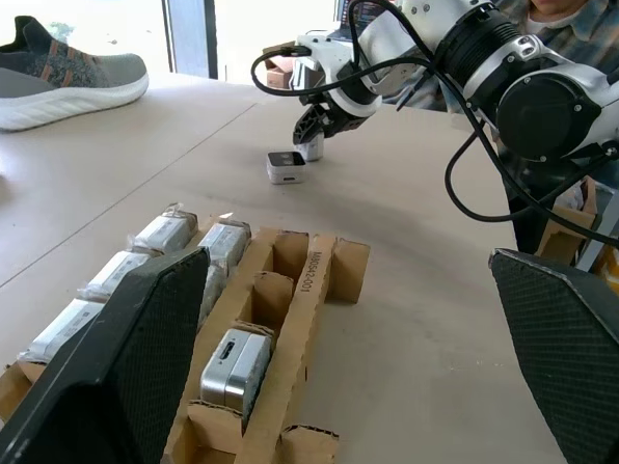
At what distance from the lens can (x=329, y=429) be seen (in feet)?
0.714

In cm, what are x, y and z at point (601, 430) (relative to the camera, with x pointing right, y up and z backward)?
(4.6, -3.1, -6.4)

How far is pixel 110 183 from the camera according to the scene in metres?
0.425

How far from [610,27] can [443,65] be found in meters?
0.841

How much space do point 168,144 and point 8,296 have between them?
0.939ft

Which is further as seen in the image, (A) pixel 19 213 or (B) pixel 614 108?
(A) pixel 19 213

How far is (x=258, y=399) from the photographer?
0.635 ft

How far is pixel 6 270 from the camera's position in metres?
0.300

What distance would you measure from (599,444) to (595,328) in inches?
0.72

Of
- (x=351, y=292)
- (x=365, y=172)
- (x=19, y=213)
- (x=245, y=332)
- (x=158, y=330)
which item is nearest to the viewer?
(x=158, y=330)

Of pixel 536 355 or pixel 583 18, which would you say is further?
pixel 583 18

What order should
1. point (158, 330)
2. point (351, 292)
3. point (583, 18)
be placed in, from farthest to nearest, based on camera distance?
point (583, 18) → point (351, 292) → point (158, 330)

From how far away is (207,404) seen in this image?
18.3 centimetres

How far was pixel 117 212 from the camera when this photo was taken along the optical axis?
0.381 metres

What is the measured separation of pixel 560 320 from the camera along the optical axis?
0.244 feet

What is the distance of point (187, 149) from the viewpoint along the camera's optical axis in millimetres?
508

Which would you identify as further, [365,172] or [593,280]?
[365,172]

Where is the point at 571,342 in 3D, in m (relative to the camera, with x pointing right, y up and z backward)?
(0.046, -0.019, -0.071)

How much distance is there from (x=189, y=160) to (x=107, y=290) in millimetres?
279

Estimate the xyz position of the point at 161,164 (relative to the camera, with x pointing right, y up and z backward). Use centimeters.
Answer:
(-16.9, 7.7, -46.9)

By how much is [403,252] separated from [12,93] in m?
0.501

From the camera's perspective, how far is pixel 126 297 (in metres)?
0.071

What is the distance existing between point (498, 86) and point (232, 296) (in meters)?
0.242
